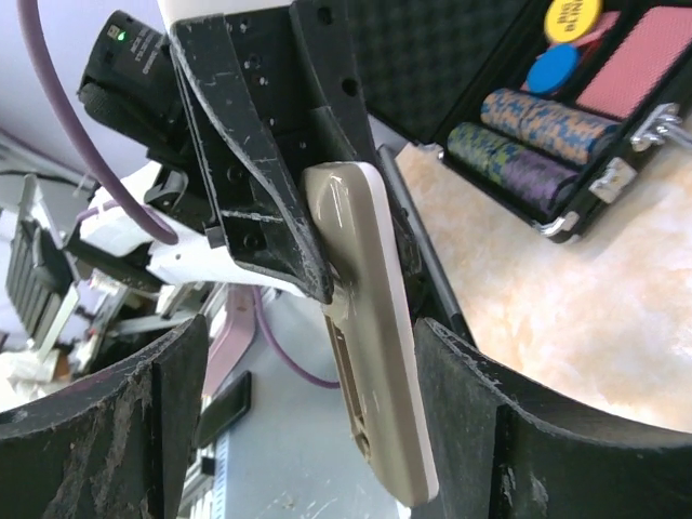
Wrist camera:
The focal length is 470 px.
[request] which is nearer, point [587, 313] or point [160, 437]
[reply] point [160, 437]
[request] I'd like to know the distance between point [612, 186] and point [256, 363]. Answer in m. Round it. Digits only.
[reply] 0.60
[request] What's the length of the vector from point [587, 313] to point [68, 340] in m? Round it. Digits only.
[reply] 2.87
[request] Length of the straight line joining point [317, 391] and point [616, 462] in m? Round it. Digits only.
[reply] 0.57
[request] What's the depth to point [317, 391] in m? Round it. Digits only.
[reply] 0.60
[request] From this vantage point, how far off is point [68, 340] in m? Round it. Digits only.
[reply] 2.58
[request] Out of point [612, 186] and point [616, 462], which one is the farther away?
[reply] point [612, 186]
